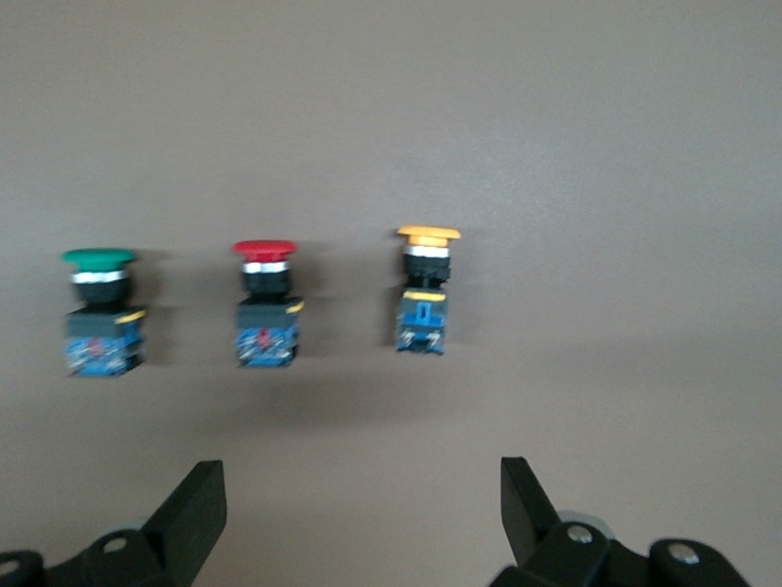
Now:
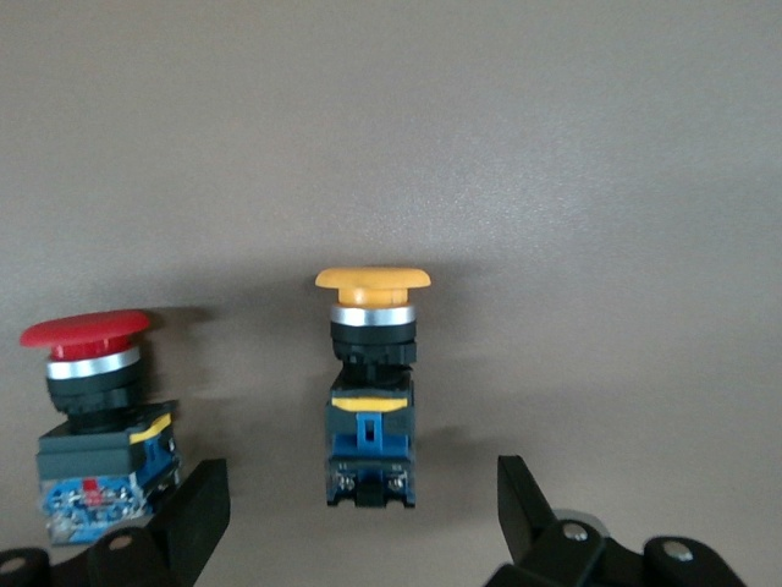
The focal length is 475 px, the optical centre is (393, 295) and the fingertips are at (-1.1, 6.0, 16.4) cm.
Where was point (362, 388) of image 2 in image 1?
[422, 288]
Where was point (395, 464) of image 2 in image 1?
[435, 331]
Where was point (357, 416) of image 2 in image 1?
[418, 303]
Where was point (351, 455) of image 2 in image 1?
[412, 324]
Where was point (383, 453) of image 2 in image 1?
[429, 324]
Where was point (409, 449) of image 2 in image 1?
[443, 324]
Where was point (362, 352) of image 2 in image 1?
[422, 270]
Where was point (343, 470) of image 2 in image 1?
[407, 332]
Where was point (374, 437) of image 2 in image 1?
[425, 316]
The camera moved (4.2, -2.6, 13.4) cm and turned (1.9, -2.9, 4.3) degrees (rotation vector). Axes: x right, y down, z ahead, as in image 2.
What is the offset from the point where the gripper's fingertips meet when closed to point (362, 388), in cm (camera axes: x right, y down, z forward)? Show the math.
In image 1: (422, 288)
Lens distortion: small
With the camera's turn undone = (422, 288) rotated by (-1.9, 2.9, -4.3) degrees = (446, 301)
Parallax in y = 301 - 388 = -87 px
Pixels from centre = 301 - 295 = 6 px
Depth = (focal length * move down - pixels from centre * move ahead) / parallax = (475 * (-2.6) - 6 * 13.4) / (-87) = (-1235 - 80.4) / (-87) = -1315.4 / (-87) = 15.1 cm
Right of the camera = (x - centre x) * depth / focal length = (362 - 393) * 15.1 / 475 = -1.0 cm
Down from the camera = (y - centre y) * depth / focal length = (388 - 295) * 15.1 / 475 = 3.0 cm
From the fingertips = (right, down, depth) - fingertips = (-1.0, 3.0, 15.1) - (-1.1, 6.0, 16.4) = (0.1, -3.0, -1.3) cm
Between the fingers? no
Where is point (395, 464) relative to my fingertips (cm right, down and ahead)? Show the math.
In image 1: (435, 331)
Lens distortion: small
With the camera's turn undone = (435, 331) rotated by (-1.9, 2.9, -4.3) degrees = (463, 343)
Parallax in y = 343 - 464 = -121 px
Pixels from centre = 343 - 295 = 48 px
Depth = (focal length * move down - pixels from centre * move ahead) / parallax = (475 * (-2.6) - 48 * 13.4) / (-121) = (-1235 - 643.2) / (-121) = -1878.2 / (-121) = 15.5 cm
Right of the camera = (x - centre x) * depth / focal length = (395 - 393) * 15.5 / 475 = 0.1 cm
Down from the camera = (y - centre y) * depth / focal length = (464 - 295) * 15.5 / 475 = 5.5 cm
From the fingertips = (right, down, depth) - fingertips = (0.1, 5.5, 15.5) - (-1.1, 6.0, 16.4) = (1.2, -0.5, -0.9) cm
Between the fingers? yes
